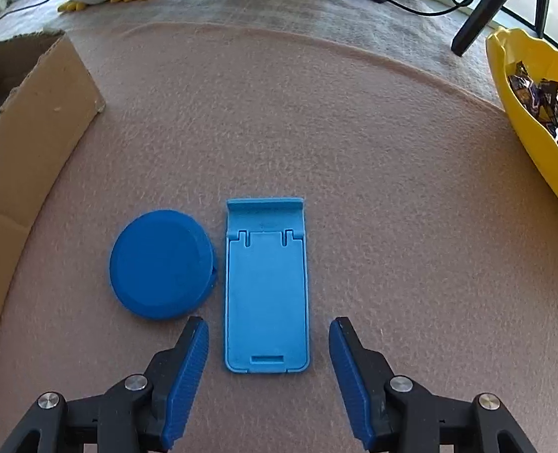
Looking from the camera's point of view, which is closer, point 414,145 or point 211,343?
point 211,343

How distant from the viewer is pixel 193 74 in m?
0.182

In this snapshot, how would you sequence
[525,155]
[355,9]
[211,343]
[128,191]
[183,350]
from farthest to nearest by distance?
1. [355,9]
2. [525,155]
3. [128,191]
4. [211,343]
5. [183,350]

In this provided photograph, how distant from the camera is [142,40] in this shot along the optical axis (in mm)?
201

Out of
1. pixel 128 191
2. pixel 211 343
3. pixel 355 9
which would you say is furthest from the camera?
pixel 355 9

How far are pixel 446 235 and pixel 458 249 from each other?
0.010 meters

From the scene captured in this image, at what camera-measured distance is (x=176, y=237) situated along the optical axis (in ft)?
0.419

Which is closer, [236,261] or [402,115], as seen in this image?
[236,261]

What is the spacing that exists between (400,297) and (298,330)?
0.167 ft

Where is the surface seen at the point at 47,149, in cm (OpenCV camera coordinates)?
(-12.9, -4.6, 13.3)

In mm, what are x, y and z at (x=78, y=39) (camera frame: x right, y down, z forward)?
(-191, -188, 211)

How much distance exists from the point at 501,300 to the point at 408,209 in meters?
0.075

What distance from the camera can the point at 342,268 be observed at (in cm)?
13.9

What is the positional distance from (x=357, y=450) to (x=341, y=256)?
92mm

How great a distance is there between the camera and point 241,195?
0.150 metres

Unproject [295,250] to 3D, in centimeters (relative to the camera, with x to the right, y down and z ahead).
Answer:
(0.7, 1.1, 13.6)

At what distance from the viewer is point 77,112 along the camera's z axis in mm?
148

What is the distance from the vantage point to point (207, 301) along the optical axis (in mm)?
131

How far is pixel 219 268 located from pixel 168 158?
0.069 m

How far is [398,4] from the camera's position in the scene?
0.232m

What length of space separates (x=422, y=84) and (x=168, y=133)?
6.87 inches

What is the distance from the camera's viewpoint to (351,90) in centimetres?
17.9

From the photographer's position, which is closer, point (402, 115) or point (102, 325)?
point (102, 325)
